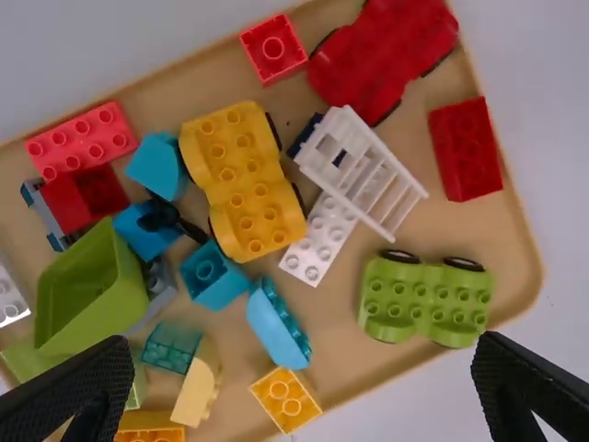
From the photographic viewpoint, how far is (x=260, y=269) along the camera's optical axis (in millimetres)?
261

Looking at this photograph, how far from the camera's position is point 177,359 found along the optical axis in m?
0.235

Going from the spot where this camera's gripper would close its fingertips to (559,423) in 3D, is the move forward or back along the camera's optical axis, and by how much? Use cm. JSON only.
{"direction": "back", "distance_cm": 3.0}

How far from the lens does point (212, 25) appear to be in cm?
23.9

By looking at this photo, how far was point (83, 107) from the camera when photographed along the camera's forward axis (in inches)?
9.09

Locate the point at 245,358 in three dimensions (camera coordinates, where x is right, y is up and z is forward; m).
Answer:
(-0.043, -0.101, 0.269)

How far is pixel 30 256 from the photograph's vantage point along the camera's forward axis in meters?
0.248

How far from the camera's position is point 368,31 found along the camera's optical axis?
0.726 ft

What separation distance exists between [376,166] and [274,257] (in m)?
0.096

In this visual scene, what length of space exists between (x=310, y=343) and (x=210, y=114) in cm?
17.8

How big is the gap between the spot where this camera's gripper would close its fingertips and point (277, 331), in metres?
0.144

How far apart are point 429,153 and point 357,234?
3.08 inches

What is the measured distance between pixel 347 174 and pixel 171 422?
0.213 meters

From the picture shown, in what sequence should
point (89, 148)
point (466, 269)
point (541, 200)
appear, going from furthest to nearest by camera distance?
1. point (541, 200)
2. point (466, 269)
3. point (89, 148)

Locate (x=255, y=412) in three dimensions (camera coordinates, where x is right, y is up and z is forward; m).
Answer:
(-0.036, -0.146, 0.276)

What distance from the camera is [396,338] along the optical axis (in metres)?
0.246

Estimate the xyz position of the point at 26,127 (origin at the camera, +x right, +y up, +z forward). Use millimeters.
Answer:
(-185, 65, 238)

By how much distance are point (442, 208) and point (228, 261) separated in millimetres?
159

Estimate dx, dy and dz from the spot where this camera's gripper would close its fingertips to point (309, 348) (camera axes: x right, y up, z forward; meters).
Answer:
(0.005, -0.052, 0.156)

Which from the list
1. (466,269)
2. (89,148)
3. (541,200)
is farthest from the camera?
(541,200)

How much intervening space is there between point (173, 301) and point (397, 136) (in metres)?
0.200

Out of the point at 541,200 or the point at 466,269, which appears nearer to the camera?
the point at 466,269

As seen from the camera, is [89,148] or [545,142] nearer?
[89,148]

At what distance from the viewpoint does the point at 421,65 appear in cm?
22.6

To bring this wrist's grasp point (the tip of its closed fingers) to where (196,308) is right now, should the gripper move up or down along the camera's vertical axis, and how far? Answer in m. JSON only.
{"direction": "down", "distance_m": 0.026}

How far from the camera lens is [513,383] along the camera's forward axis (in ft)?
0.256

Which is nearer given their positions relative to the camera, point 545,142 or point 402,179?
point 402,179
